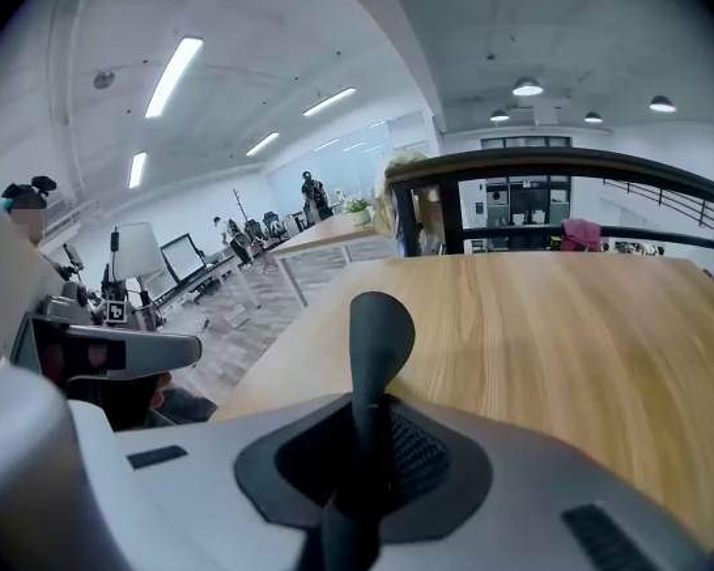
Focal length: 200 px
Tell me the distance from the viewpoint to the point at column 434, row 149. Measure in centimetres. Approx. 373.4 centimetres.
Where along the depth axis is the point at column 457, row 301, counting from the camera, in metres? Approx. 0.341 metres.
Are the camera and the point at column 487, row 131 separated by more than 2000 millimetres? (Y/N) Y.
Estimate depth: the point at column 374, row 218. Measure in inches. Approx. 28.2 inches.
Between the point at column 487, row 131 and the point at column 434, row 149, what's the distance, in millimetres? Approx. 2585 millimetres.
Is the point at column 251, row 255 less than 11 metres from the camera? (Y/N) Y.
